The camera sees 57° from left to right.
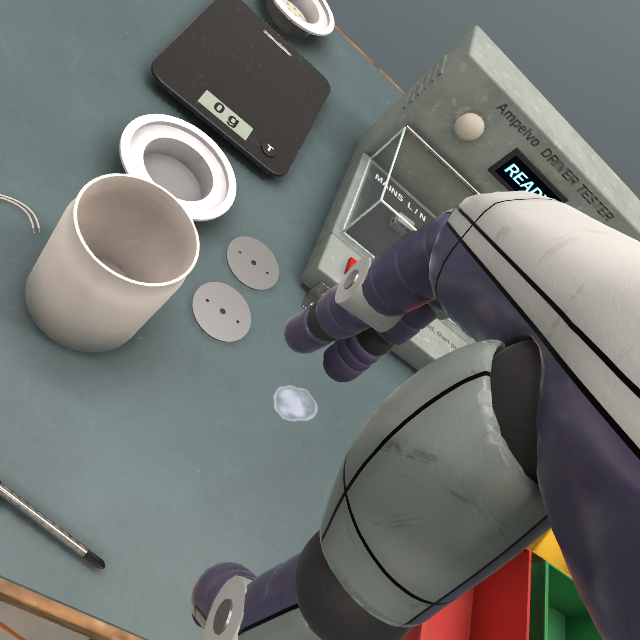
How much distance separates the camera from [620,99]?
212.3cm

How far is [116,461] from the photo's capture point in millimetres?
414

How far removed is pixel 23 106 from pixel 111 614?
15.59 inches

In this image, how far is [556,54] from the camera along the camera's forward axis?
2.07m

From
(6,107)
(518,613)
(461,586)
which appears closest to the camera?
(461,586)

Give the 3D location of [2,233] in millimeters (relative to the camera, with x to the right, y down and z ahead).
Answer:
(-232, -63, 432)

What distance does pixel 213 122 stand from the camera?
1.946ft

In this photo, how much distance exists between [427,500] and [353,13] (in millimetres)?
2364

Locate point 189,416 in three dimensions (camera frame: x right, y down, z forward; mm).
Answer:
(-102, 75, 463)

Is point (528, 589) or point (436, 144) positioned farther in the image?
point (436, 144)

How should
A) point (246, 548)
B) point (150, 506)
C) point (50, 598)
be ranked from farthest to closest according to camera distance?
point (246, 548) > point (150, 506) > point (50, 598)

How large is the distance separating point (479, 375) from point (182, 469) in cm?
39.4

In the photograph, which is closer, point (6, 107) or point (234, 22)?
point (6, 107)

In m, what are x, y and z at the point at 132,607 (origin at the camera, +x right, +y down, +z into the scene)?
(-0.121, 0.186, 0.382)

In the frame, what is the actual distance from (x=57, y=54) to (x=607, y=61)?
6.746 feet

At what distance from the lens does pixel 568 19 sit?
1.98 m

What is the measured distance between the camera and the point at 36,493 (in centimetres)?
37.5

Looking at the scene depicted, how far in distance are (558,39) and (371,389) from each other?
1930 mm

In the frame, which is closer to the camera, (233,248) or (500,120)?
(233,248)

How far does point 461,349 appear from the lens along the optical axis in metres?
0.09

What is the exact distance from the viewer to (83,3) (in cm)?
57.8

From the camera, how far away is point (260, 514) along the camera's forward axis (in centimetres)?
46.5

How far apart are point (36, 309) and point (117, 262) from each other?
0.08 m
